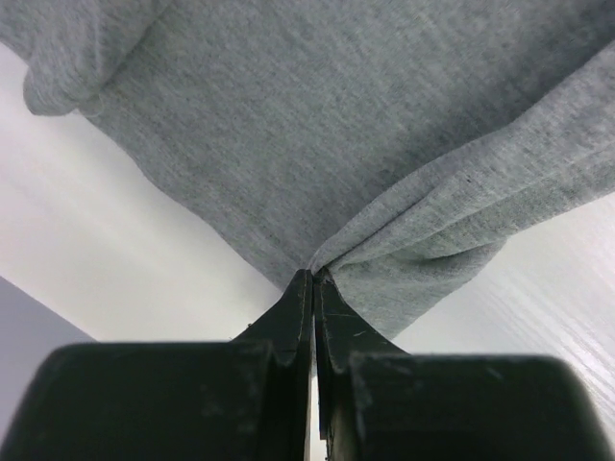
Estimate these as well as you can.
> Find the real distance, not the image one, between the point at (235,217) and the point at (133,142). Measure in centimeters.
About 5.4 cm.
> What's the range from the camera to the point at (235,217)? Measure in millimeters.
About 171 mm.
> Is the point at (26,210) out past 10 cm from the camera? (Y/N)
Y.
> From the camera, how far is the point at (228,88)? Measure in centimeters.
About 14.4 cm.
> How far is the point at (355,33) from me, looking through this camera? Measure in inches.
About 4.9 in.
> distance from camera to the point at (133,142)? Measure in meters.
About 0.160 m.
